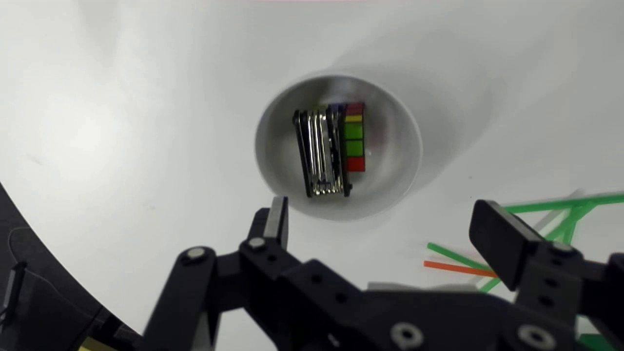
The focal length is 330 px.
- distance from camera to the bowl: 35.8 centimeters
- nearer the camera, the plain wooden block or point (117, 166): can't see any plain wooden block
